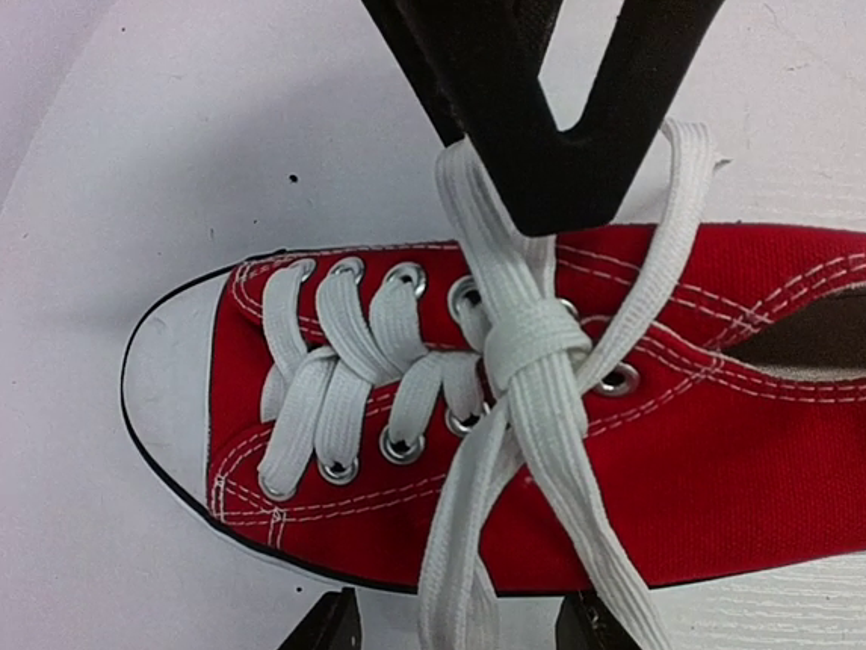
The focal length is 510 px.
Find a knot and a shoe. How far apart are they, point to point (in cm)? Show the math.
Knot: at (540, 330), depth ≈ 7.8 cm
Shoe: at (751, 380), depth ≈ 8.7 cm
Difference in the image plane ≈ 4.4 cm
Depth difference = 8.7 − 7.8 = 0.9 cm
Straight-line distance = √(difference in the image plane² + depth difference²) = √(4.4² + 0.9²) = 4.5 cm
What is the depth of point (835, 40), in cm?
13.7
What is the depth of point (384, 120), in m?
0.18
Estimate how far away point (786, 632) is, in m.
0.10
